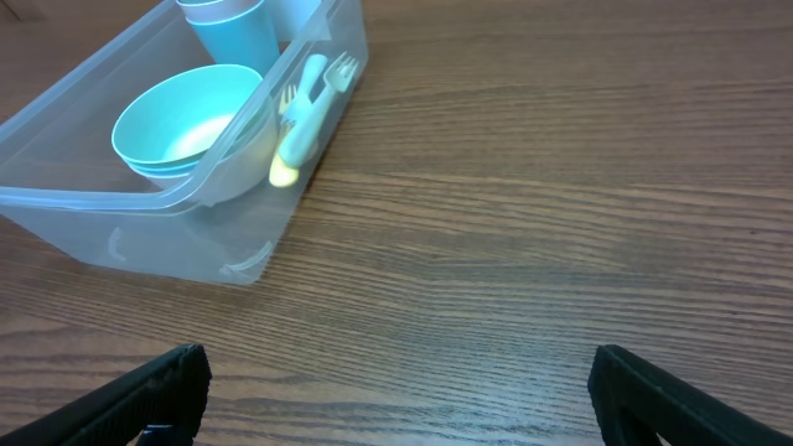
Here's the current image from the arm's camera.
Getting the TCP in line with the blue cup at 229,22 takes 14.8 cm left and 8.5 cm up.
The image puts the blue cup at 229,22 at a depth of 35.6 cm.
